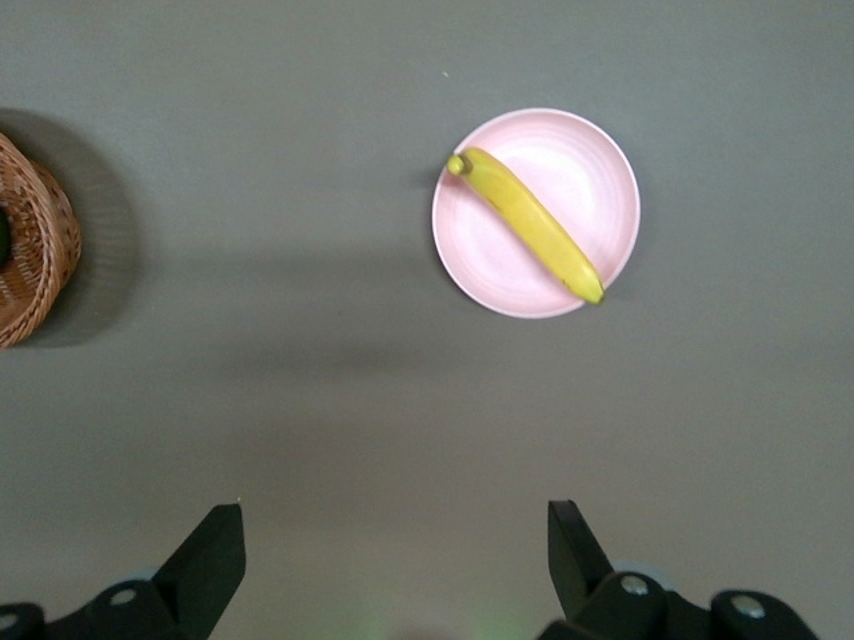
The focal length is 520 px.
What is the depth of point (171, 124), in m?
0.515
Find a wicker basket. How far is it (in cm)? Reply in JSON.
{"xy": [31, 274], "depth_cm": 54.5}
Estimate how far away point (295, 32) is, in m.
0.487
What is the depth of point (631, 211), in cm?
49.6
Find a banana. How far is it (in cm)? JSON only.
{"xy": [485, 174], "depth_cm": 46.9}
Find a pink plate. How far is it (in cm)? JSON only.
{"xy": [567, 160], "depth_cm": 49.4}
